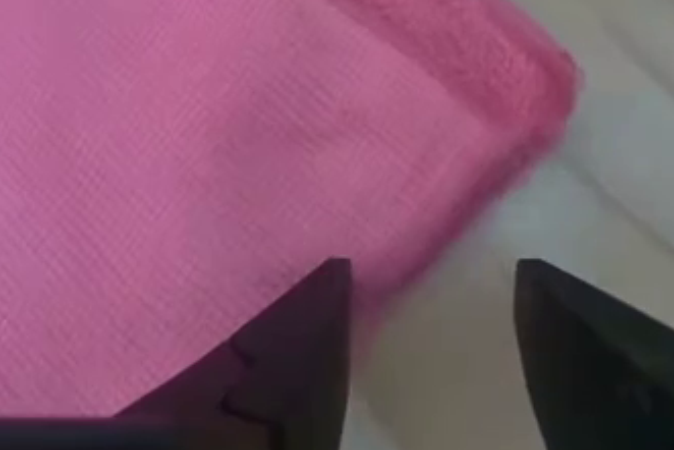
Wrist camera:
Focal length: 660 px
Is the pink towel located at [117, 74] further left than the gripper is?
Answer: Yep
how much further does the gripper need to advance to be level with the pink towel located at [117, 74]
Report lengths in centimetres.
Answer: Approximately 3.2 centimetres
